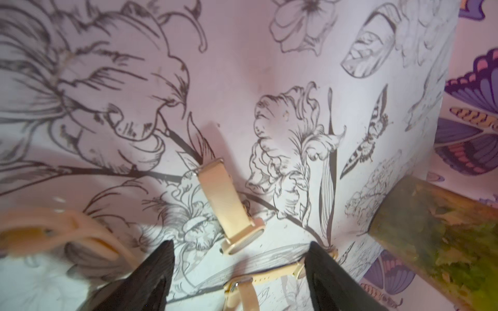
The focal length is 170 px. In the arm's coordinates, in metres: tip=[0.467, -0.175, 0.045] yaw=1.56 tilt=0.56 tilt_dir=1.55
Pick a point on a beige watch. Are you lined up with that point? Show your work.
Beige watch: at (242, 229)
Spot straight below the gripper: (231, 236)
Error right in the image ~ 0.008 m
Error up in the image ~ 0.002 m
Image right, in the arm's axes = (cos(yaw), sin(yaw)) = (cos(1.56), sin(1.56)) = (0.011, 1.000)
Image up, in the arm's axes = (-sin(yaw), cos(yaw)) = (-1.000, 0.011)
Move = error right * image right + error up * image up = 0.008 * (0.011, 1.000) + 0.002 * (-1.000, 0.011) = (-0.002, 0.008) m
Goal = tip + move = (0.467, -0.175) + (-0.002, 0.008) = (0.465, -0.167) m
Length of the move = sqrt((-0.002)**2 + 0.008**2) = 0.008 m
Lined up (within 0.02 m)? 0.008 < 0.02, so yes
